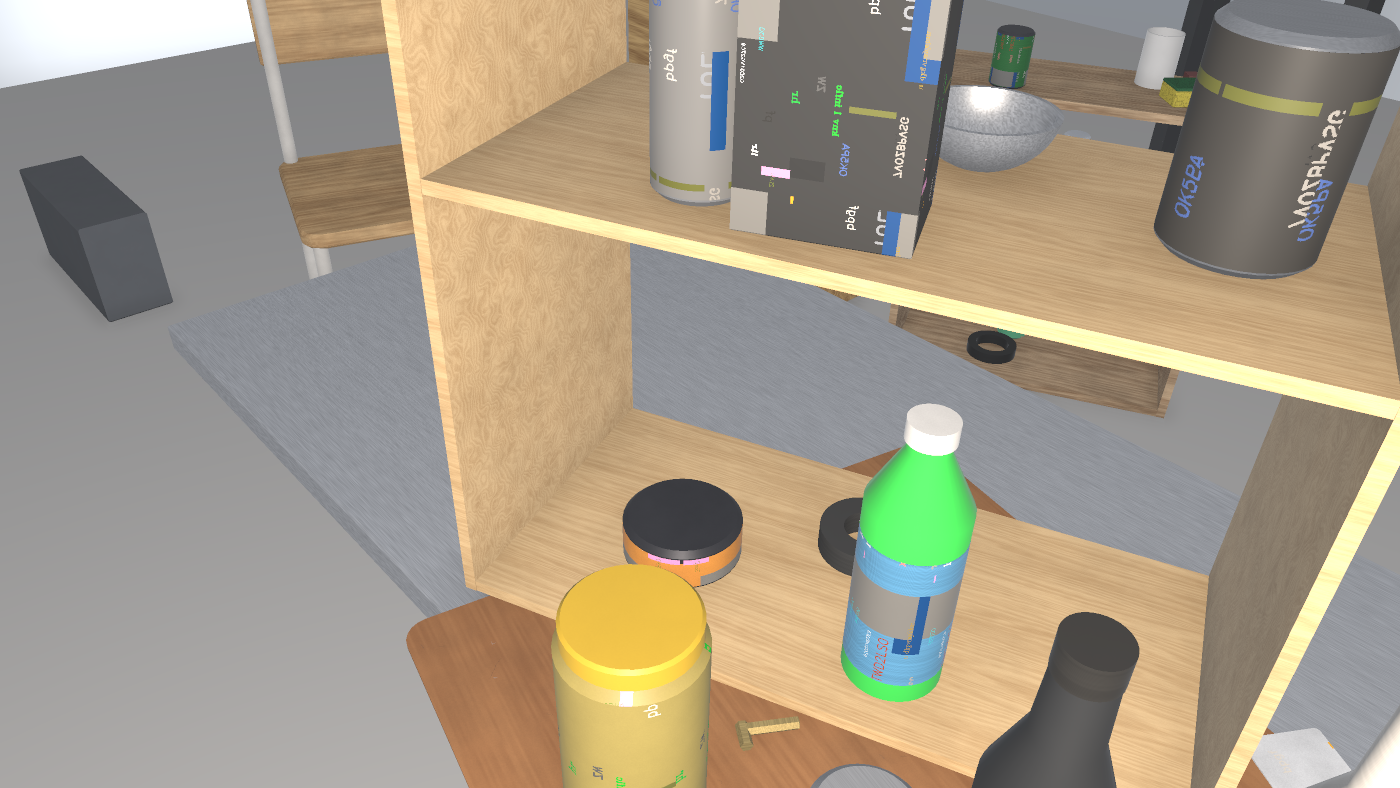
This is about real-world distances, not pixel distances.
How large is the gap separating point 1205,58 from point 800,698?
0.417 m

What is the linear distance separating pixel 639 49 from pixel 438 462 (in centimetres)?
223.4

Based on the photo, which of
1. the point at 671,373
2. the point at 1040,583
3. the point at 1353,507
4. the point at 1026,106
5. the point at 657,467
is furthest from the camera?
the point at 671,373

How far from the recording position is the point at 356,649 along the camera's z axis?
175.7 centimetres

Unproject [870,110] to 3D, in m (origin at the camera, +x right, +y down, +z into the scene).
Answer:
(0.075, -0.125, 0.463)

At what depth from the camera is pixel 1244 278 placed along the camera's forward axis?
1.598 ft

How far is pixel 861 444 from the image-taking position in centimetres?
88.5

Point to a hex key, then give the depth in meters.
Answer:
(763, 728), 0.636 meters

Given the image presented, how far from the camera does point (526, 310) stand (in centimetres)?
69.8

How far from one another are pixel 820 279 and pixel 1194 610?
16.45 inches

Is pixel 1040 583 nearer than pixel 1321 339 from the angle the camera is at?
No

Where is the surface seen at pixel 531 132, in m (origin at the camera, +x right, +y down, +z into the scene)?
(-0.099, -0.154, 0.620)

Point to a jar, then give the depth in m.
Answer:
[632,680], 0.499 m

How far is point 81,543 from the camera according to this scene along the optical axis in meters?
1.952

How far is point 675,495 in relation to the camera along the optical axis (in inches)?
29.72

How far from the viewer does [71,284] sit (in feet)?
9.035

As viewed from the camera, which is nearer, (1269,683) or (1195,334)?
(1195,334)

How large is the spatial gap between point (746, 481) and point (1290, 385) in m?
0.457

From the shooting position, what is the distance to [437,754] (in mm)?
1591
